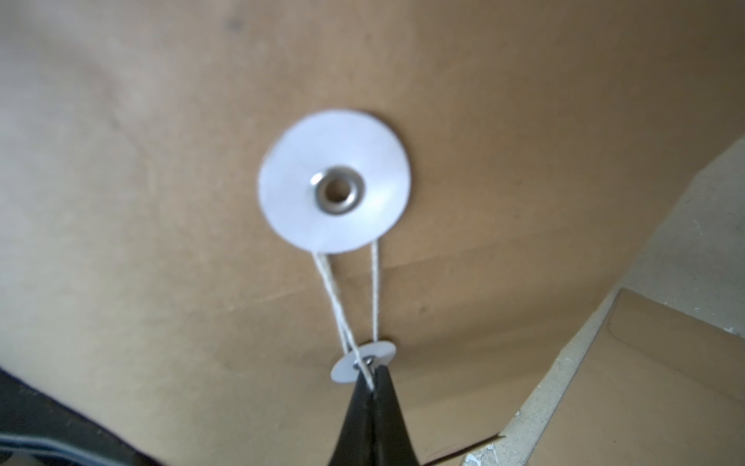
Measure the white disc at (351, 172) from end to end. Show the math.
True size ≈ 3.0 cm
Edges: (265, 216), (403, 147)
Size in pixels = √((403 - 265)² + (216 - 147)²) = 154 px
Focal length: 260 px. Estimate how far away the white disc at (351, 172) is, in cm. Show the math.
Distance from the camera = focal length · true size / size in pixels = 260 · 3.0 / 154 = 5.1 cm
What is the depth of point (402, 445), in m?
0.062
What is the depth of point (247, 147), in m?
0.045
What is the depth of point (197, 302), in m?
0.060
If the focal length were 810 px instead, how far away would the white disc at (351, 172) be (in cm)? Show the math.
Distance from the camera = focal length · true size / size in pixels = 810 · 3.0 / 154 = 15.8 cm
